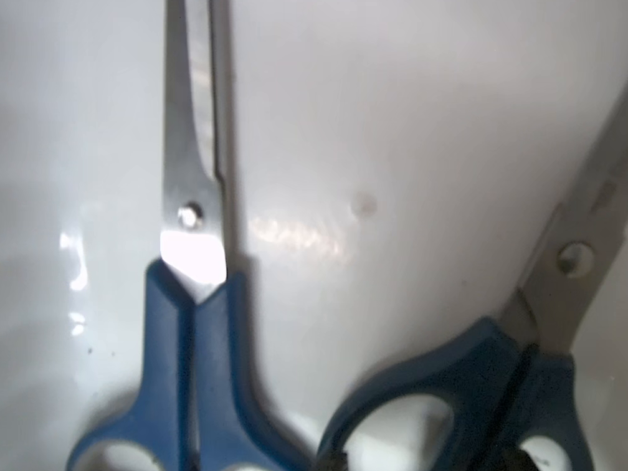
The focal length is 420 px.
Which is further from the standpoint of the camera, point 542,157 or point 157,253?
point 157,253

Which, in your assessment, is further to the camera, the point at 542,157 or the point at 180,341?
the point at 180,341

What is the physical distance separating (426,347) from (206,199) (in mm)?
56

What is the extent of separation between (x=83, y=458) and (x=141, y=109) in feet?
0.285

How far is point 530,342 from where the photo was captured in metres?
0.085

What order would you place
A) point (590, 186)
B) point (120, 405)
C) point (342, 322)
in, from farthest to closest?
1. point (120, 405)
2. point (342, 322)
3. point (590, 186)

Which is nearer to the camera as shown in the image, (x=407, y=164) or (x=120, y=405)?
(x=407, y=164)

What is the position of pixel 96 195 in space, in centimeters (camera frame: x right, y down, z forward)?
(-4.4, -0.8, 10.3)

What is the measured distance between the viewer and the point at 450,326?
0.090 metres

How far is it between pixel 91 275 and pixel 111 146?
0.030m

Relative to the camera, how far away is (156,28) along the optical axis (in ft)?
0.287

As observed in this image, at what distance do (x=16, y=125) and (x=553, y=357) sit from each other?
120mm

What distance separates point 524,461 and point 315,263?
5.8 cm

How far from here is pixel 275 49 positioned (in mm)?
82

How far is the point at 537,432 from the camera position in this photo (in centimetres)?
8.7

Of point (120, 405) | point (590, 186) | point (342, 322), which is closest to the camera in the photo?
point (590, 186)

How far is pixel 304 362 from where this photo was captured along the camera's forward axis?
10.4 cm

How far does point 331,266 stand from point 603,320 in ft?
0.199

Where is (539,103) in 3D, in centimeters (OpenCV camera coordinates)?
(4.2, -2.3, 7.0)

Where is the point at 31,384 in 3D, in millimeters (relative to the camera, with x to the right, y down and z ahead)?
(-65, 33, 120)

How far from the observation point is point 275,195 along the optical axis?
0.092 m

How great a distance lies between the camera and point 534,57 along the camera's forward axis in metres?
0.068

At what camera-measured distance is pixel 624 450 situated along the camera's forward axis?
86mm
